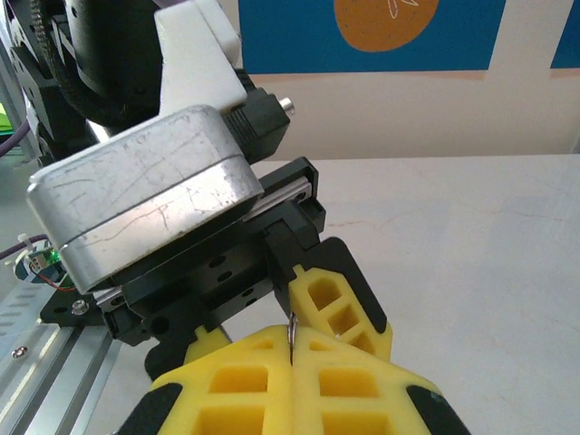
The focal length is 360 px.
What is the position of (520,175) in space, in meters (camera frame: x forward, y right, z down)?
(0.543, 0.357, -0.065)

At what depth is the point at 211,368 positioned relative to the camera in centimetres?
7.0

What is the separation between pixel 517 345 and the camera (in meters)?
0.280

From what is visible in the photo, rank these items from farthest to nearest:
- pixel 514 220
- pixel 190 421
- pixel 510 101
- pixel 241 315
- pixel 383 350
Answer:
pixel 510 101, pixel 514 220, pixel 241 315, pixel 383 350, pixel 190 421

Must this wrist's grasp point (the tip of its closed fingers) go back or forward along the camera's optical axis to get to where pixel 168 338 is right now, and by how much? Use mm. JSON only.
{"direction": "forward", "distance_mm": 24}

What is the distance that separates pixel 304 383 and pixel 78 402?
0.253 metres

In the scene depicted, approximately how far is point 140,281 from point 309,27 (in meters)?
0.543

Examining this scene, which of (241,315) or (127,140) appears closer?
(127,140)

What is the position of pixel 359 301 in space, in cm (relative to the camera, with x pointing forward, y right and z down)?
(12.8, 2.6, 3.0)

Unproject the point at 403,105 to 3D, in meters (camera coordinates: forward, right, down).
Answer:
(0.625, 0.203, -0.197)

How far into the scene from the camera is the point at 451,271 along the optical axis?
35.7cm

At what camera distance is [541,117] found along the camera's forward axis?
648mm

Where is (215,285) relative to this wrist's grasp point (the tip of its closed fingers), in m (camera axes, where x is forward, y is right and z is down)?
(0.046, -0.030, -0.007)

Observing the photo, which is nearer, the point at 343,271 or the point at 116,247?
the point at 116,247

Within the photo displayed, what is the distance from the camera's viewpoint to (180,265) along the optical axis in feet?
0.397

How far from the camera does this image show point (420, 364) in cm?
26.8

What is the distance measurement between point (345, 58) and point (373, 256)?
0.360 metres

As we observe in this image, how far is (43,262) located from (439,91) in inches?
24.66

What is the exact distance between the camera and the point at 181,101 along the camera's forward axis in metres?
0.077

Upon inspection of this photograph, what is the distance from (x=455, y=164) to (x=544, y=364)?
37.9cm

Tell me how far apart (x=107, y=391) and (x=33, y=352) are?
7.9cm

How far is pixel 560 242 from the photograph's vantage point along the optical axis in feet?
1.300

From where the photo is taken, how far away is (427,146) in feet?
2.194

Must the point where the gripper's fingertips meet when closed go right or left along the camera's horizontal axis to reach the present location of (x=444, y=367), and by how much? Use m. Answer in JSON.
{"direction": "right", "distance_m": 0.116}

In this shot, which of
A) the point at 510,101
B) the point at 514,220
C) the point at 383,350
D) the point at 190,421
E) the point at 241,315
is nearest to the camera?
the point at 190,421

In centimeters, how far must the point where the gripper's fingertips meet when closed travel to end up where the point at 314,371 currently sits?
2.5

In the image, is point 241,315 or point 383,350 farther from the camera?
point 241,315
